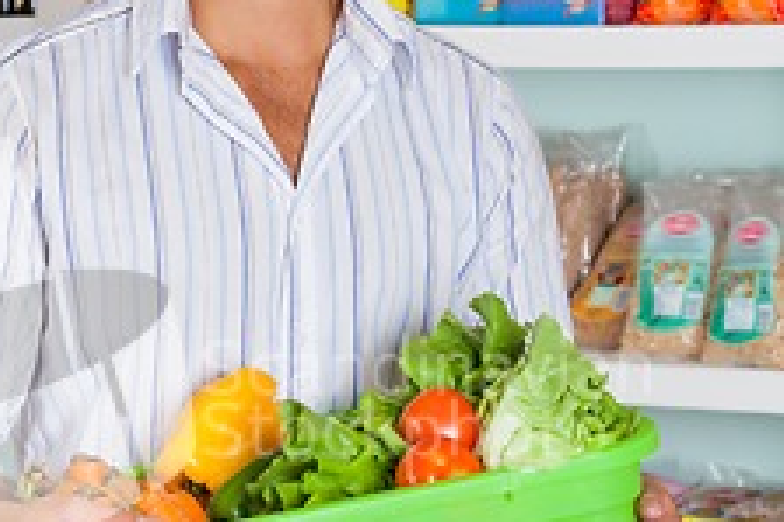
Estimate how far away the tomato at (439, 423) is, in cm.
194.7
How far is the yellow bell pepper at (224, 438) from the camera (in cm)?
199.2
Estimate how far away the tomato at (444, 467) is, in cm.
193.6
